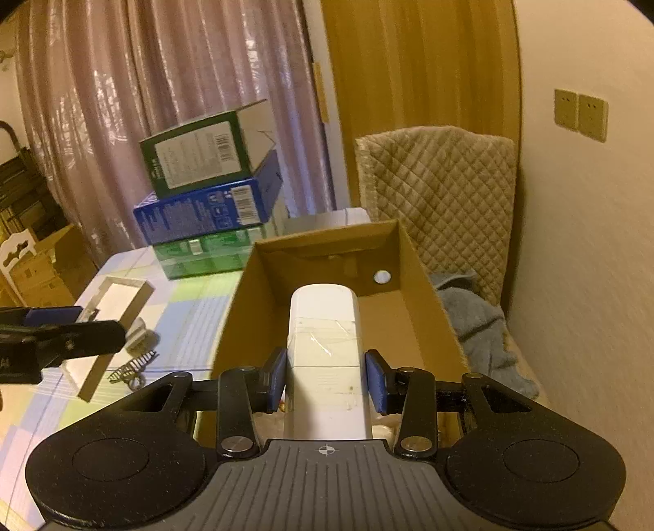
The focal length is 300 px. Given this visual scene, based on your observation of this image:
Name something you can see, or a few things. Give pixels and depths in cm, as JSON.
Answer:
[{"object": "grey cloth", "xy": [474, 322], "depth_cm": 66.6}, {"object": "black spring-like clip", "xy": [133, 367], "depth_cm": 42.7}, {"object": "white rounded bar", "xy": [325, 339], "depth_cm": 13.9}, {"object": "quilted cover", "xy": [437, 196], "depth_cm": 68.9}, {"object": "panel", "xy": [119, 298], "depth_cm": 18.0}, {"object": "small white block", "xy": [139, 335], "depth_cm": 44.9}]

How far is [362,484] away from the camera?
47mm

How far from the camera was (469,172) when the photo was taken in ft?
2.145

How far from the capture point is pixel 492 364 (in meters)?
0.648

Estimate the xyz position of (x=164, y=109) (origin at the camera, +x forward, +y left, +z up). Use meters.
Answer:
(1.200, 0.816, 0.869)

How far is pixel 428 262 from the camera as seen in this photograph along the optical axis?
77.2 cm

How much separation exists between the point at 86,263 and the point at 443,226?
1.526m

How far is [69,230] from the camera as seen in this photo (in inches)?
40.08

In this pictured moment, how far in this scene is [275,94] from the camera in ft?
4.149

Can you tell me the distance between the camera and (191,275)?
0.632 metres

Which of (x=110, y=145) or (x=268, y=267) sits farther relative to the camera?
(x=110, y=145)

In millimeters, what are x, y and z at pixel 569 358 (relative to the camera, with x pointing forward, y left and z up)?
(593, -633, -198)

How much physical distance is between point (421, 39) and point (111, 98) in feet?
5.125

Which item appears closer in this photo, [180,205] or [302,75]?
[180,205]

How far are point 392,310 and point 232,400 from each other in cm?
40.9

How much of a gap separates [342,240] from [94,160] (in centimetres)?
175.2

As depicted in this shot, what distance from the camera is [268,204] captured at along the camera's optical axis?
574 millimetres
